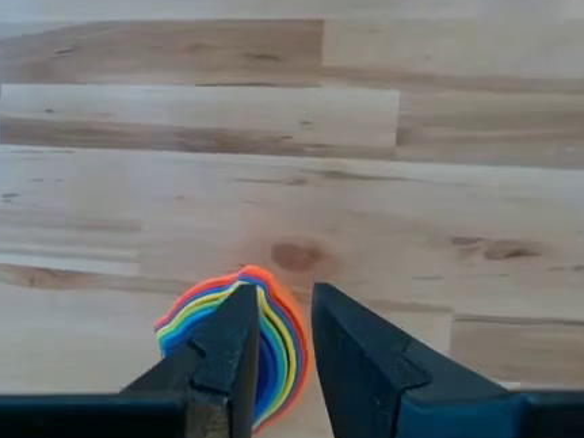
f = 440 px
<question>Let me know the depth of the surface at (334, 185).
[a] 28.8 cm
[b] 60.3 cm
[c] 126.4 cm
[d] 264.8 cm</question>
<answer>a</answer>
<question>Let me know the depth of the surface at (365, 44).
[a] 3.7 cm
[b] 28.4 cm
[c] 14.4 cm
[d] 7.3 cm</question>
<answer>b</answer>
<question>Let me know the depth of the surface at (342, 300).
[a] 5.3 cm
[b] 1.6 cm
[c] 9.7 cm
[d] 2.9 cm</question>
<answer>c</answer>
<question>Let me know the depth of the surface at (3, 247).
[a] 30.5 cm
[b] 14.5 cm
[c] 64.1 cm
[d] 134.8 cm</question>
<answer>a</answer>
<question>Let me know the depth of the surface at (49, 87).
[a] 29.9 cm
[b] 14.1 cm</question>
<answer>a</answer>
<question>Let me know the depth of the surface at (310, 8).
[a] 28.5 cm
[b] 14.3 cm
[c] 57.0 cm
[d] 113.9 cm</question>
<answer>a</answer>
